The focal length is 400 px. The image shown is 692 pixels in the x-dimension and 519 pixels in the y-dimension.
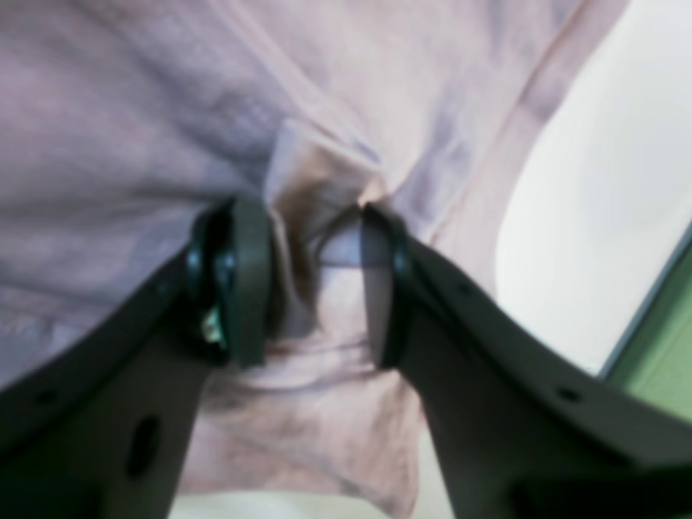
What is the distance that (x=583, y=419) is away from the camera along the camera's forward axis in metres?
0.052

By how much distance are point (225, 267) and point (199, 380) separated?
0.029 meters

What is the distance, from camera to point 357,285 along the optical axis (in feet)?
0.360

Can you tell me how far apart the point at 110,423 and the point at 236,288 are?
32 mm

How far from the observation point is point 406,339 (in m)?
0.090

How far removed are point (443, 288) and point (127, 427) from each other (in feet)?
0.202

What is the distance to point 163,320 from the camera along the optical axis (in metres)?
0.070

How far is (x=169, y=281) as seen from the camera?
0.080m

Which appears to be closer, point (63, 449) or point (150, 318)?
point (63, 449)

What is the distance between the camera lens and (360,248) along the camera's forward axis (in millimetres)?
106

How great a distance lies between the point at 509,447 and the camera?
62 mm

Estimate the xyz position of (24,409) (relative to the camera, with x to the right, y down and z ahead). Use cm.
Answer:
(-4.3, 2.0, 4.8)

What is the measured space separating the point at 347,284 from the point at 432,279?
0.108 ft

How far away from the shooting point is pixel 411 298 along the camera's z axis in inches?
3.31

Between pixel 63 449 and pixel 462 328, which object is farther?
pixel 462 328

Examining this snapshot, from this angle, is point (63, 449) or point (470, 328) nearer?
point (63, 449)

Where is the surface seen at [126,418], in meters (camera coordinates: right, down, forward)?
(-0.036, 0.026, 0.061)

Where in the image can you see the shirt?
[30, 130]
